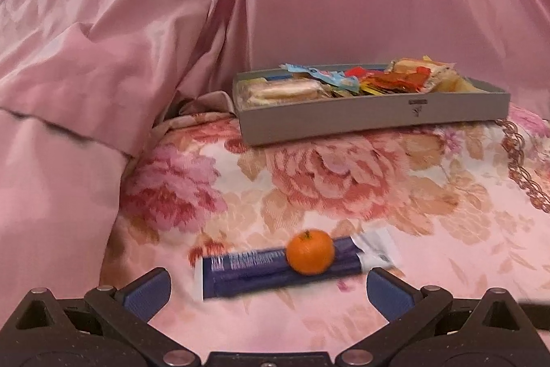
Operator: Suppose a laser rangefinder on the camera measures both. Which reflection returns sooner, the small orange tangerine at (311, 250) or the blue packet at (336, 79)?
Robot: the small orange tangerine
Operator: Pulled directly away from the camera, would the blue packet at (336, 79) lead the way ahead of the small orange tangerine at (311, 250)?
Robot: yes
